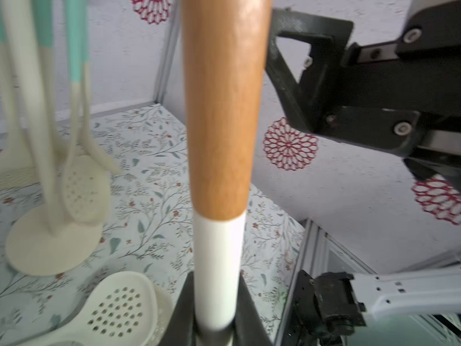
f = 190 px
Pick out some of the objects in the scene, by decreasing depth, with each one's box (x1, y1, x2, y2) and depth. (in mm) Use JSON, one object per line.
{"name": "cream utensil stand", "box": [1, 0, 102, 276], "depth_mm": 336}
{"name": "white slotted spoon", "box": [20, 271, 158, 346], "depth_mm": 316}

